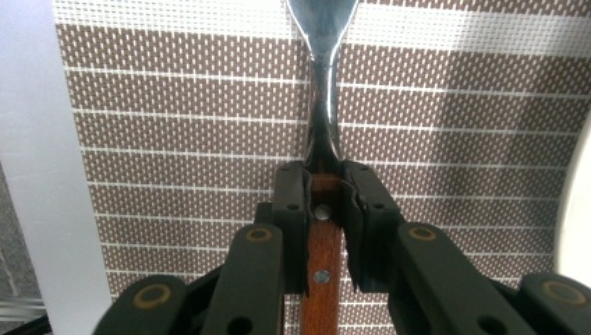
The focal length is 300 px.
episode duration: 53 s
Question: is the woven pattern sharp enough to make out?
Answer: Yes, the weave is clear enough to make out.

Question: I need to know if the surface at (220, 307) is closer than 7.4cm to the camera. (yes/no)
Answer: yes

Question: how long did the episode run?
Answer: It ran for 53 seconds.

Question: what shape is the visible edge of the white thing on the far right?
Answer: It's a smooth curve, like part of a round rim.

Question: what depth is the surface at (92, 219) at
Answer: about 11.4cm

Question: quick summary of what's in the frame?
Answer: Black gripper fingers are on either side of the wooden handle of a metal utensil, over a brown and white striped woven mat with a white curved rim at the right.

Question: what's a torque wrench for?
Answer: It tightens a fastener to a set torque.

